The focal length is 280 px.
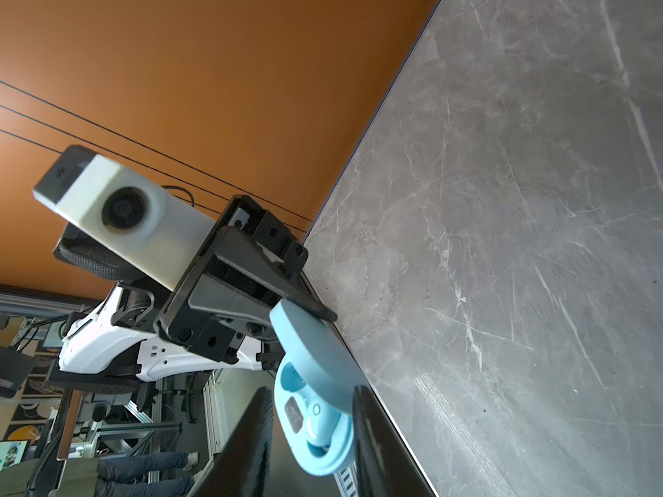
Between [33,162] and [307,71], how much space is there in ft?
1.79

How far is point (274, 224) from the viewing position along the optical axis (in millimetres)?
200

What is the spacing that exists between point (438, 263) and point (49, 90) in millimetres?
691

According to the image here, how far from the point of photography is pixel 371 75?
2.164 ft

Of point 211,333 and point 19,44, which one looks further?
point 19,44

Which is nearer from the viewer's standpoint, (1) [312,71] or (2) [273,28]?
(2) [273,28]

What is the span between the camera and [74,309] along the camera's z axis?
1.934ft

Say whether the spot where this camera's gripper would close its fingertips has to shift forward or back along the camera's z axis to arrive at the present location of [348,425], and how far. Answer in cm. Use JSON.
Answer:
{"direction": "forward", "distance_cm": 2.1}

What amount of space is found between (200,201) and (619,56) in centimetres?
71.0

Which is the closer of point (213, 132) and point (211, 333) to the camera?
point (211, 333)

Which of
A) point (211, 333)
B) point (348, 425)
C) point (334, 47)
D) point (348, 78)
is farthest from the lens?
point (348, 78)

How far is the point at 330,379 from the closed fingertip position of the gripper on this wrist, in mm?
11

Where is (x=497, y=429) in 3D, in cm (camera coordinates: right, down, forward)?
(18.8, 19.4, 34.0)

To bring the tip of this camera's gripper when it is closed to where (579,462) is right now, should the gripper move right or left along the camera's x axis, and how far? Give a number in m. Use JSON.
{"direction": "right", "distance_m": 0.242}

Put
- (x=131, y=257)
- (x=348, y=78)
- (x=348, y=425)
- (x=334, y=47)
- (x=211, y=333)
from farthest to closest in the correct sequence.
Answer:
(x=348, y=78)
(x=334, y=47)
(x=211, y=333)
(x=131, y=257)
(x=348, y=425)

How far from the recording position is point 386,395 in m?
0.45

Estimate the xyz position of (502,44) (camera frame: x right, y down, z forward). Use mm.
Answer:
(274, -309, 463)

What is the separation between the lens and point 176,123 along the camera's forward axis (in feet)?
1.74

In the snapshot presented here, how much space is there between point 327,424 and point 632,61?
488 millimetres

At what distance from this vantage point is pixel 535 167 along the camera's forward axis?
0.38 metres

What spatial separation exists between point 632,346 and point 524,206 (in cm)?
17.0

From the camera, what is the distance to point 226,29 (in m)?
0.49

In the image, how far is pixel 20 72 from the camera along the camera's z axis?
1.317 ft

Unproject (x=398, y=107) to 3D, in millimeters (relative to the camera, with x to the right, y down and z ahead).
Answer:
(142, -283, 603)

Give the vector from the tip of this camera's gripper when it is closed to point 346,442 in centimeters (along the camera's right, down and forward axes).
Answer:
(1.4, 2.6, 2.0)

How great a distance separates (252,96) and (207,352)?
53.8cm

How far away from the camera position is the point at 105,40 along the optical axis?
42.8 cm
